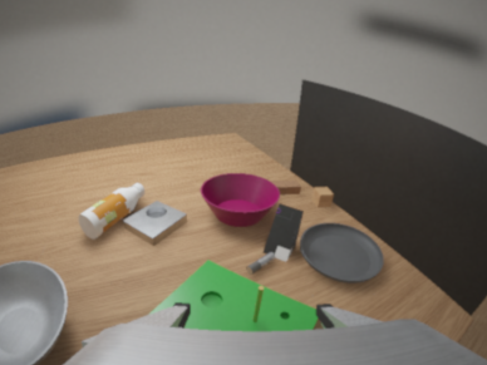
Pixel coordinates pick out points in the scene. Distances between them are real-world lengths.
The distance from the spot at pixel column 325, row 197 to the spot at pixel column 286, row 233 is 17.9 cm.
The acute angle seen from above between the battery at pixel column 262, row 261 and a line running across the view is 43°.
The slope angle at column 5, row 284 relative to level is 46°.
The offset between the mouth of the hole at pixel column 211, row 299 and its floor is 0.8 cm.
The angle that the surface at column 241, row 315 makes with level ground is 0°.
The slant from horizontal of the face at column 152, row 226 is 0°.
